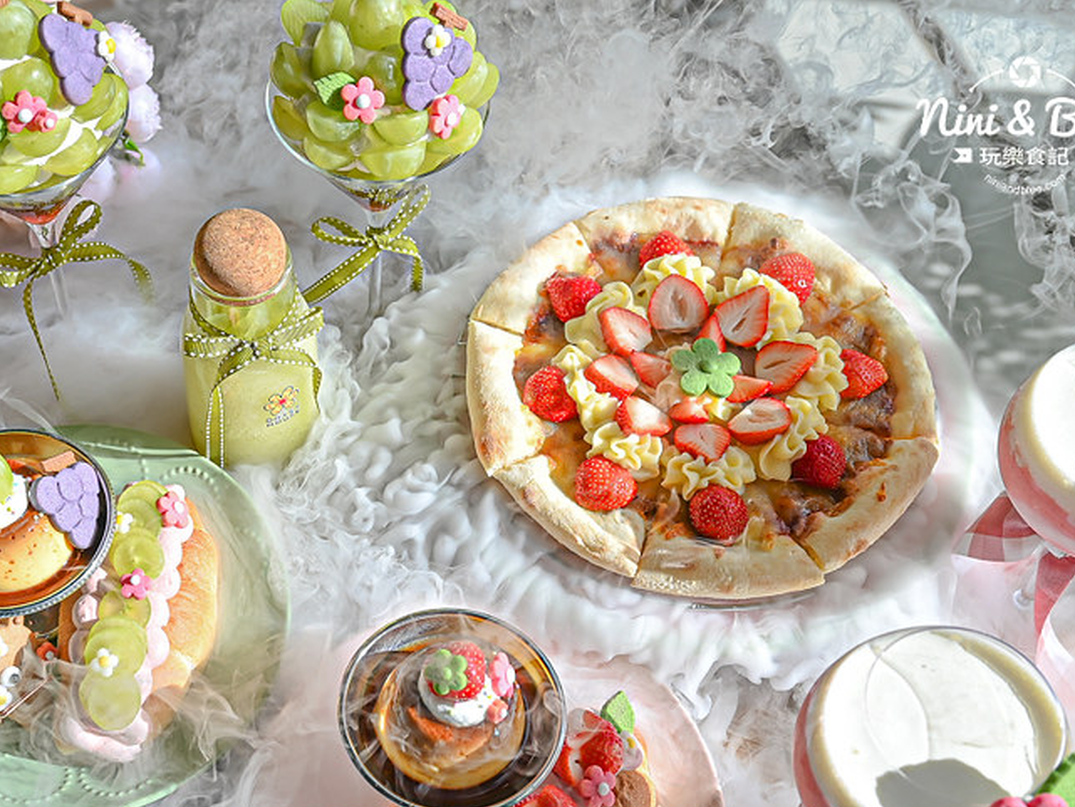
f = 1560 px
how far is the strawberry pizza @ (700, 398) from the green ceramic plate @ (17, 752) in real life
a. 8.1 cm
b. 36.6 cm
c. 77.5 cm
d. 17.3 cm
b
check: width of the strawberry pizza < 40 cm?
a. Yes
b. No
a
